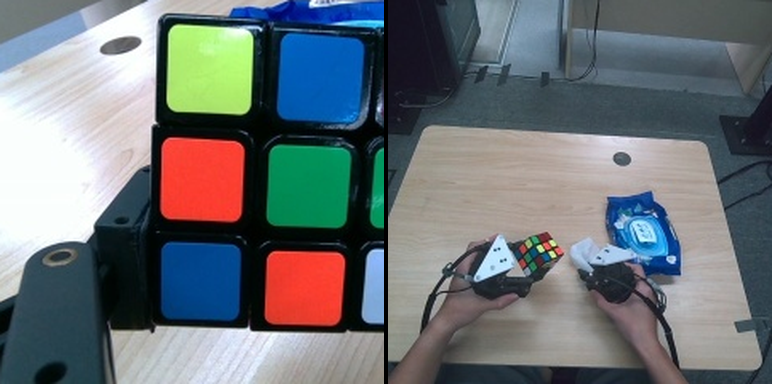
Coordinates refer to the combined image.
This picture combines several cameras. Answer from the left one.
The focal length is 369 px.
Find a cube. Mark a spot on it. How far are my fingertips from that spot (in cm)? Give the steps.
Where the fingertips would meet: at (281, 201), depth ~ 11.2 cm
Cube: at (305, 186), depth ~ 7.6 cm
Ahead = object depth - fingertip depth = 7.6 - 11.2 = -3.6 cm
Right of the fingertips ~ 0.1 cm
Down from the fingertips ~ -0.5 cm
Straight-line distance = sqrt(ahead**2 + right**2 + down**2) = sqrt((-3.6)**2 + 0.1**2 + (-0.5)**2) = 3.6 cm
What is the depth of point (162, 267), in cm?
7.8
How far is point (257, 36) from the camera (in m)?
0.072
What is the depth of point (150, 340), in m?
0.176
